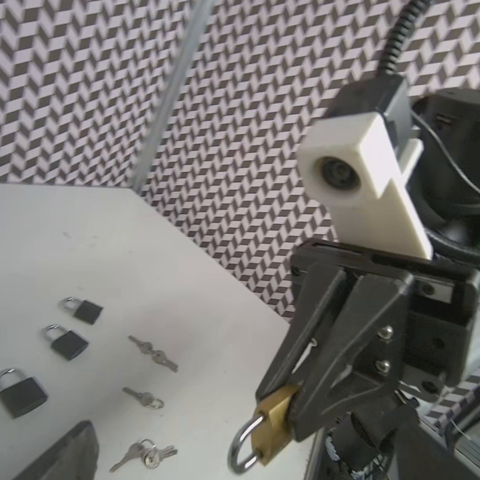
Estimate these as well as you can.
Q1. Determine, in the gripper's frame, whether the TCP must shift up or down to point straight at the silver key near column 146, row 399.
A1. Down

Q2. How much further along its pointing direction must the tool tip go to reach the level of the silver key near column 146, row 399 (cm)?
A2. Approx. 20.6 centimeters

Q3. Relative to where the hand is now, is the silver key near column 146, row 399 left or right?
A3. Left

